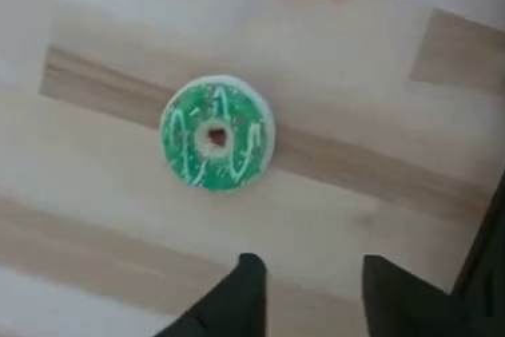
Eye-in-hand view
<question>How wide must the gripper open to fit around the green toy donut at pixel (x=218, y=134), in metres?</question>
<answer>I'd estimate 0.047 m.</answer>
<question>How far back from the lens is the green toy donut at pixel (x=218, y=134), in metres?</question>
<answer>The depth is 0.183 m.</answer>
